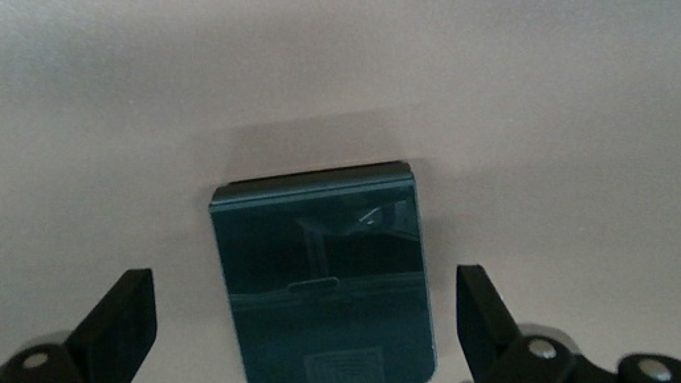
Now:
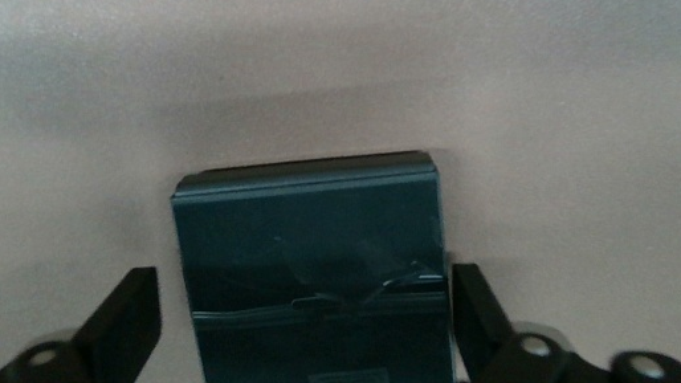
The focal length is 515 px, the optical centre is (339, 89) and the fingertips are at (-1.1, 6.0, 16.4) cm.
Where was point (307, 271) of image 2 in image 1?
[315, 260]
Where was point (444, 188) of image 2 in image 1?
[420, 190]
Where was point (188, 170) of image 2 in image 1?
[219, 182]
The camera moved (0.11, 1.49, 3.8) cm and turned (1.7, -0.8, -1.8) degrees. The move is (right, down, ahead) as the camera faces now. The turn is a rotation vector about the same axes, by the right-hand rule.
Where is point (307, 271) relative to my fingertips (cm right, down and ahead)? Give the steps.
Match in image 1: (315, 260)
Lens distortion: small
Corrected for the turn = (315, 260) rotated by (-1.7, 0.8, 1.8) degrees = (316, 276)
Shift in x = 316 - 307 = 9 px, too small to triangulate
Depth by eye ≈ 13.6 cm
Right of the camera = (x - centre x) * depth / focal length = (307 - 339) * 13.6 / 515 = -0.8 cm
Down from the camera = (y - centre y) * depth / focal length = (271 - 89) * 13.6 / 515 = 4.8 cm
Offset = (right, down, depth) - fingertips = (-0.8, 4.8, 13.6) - (-1.1, 6.0, 16.4) = (0.3, -1.2, -2.8) cm
Between the fingers? maybe
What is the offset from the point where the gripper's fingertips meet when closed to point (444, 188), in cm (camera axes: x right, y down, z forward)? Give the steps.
Match in image 1: (420, 190)
Lens distortion: small
Corrected for the turn = (420, 190) rotated by (-1.7, 0.8, 1.8) degrees = (424, 209)
Shift in y = 209 - 188 = 21 px
Pixels from centre = 209 - 89 = 120 px
Depth = (focal length * move down - pixels from centre * move ahead) / shift = (515 * 1.49 - 120 * 3.8) / 21 = (767.35 - 456) / 21 = 311.35 / 21 = 14.8 cm
Right of the camera = (x - centre x) * depth / focal length = (444 - 339) * 14.8 / 515 = 3.0 cm
Down from the camera = (y - centre y) * depth / focal length = (188 - 89) * 14.8 / 515 = 2.8 cm
Offset = (right, down, depth) - fingertips = (3.0, 2.8, 14.8) - (-1.1, 6.0, 16.4) = (4.1, -3.2, -1.6) cm
Between the fingers? no
